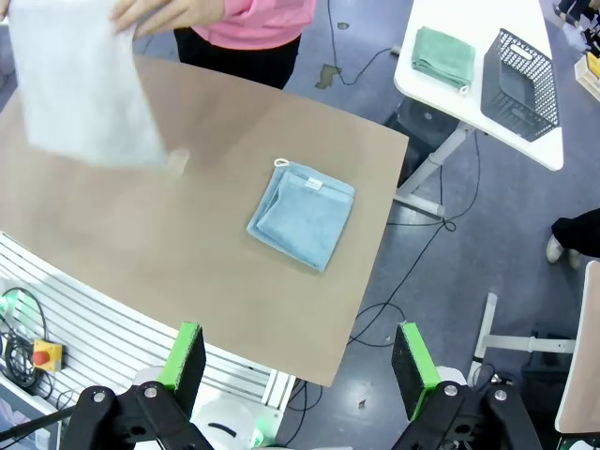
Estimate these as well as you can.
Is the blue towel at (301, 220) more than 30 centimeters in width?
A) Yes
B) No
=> B
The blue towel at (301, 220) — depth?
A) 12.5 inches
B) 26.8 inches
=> B
